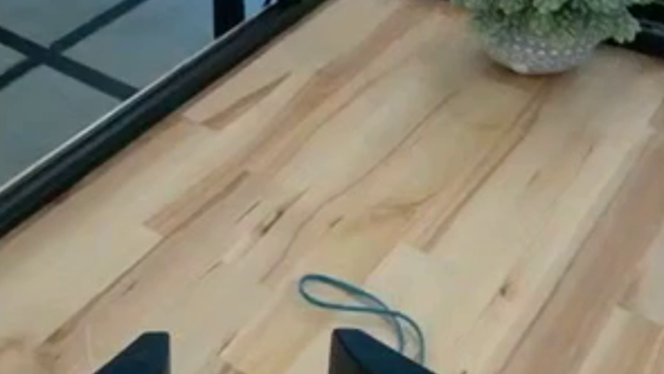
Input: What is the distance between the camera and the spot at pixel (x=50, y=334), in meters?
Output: The spot at pixel (x=50, y=334) sits about 0.429 m away.
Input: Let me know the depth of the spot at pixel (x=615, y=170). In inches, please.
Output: Its depth is about 23.0 in.
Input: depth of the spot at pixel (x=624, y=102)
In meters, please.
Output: The depth is 0.652 m.
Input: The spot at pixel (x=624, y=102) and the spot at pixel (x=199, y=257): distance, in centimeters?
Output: I'd say 38.0 cm.
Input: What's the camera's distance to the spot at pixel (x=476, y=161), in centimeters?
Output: Estimated at 58.6 cm.
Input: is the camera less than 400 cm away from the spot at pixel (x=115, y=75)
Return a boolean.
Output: true
